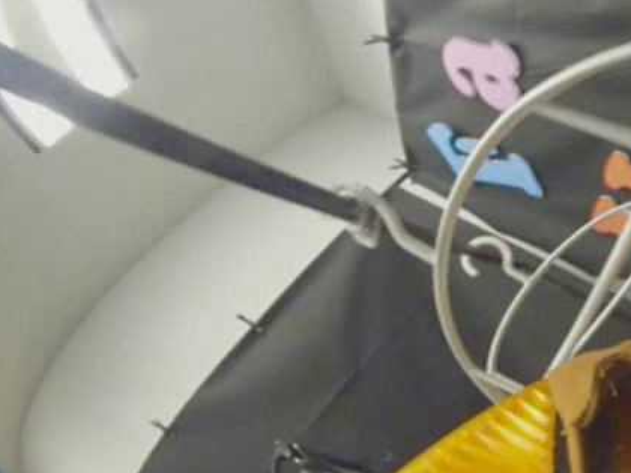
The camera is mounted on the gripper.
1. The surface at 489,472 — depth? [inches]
3.4
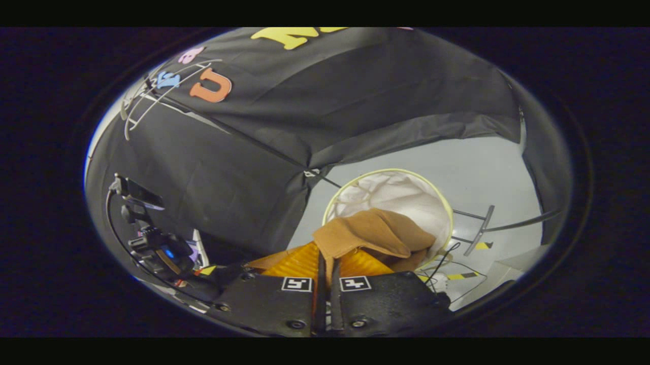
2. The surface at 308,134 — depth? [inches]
35.2
